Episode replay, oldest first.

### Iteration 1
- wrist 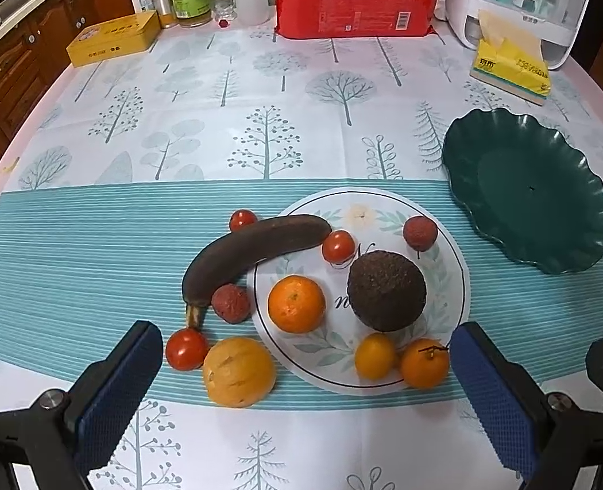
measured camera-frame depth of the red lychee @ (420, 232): 30.1cm
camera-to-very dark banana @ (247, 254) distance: 28.8cm
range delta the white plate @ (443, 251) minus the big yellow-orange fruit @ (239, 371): 9.8cm
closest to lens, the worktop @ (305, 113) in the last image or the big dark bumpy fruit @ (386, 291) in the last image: the big dark bumpy fruit
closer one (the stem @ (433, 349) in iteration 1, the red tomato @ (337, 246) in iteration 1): the stem

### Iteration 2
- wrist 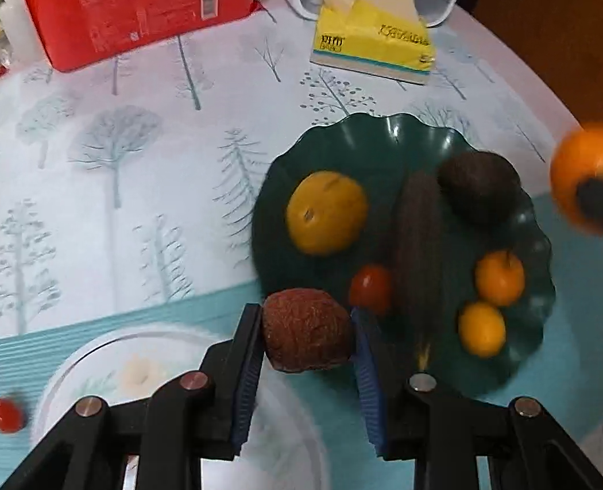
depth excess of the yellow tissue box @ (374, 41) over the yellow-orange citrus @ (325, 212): 10.9cm
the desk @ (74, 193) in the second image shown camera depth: 25.5cm
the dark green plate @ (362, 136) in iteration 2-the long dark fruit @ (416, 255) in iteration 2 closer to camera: the long dark fruit

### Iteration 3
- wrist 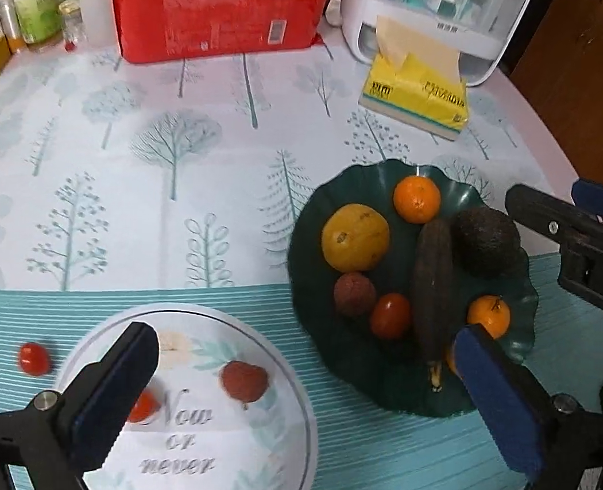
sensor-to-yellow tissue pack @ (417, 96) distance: 37.5cm
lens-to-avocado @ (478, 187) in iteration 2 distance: 23.3cm
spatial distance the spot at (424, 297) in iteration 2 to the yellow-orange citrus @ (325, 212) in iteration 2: 7.7cm
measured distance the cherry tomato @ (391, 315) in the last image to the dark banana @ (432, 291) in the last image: 3.5cm
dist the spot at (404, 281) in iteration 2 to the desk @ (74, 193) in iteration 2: 26.9cm
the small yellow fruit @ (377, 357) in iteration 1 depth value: 24.6cm
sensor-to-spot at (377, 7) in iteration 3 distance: 36.9cm
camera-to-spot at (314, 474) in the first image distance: 22.5cm
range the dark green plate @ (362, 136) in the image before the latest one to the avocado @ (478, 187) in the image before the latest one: 10.5cm
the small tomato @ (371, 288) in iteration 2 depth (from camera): 21.0cm
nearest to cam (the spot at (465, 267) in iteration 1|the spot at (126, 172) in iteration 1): the spot at (465, 267) in iteration 1
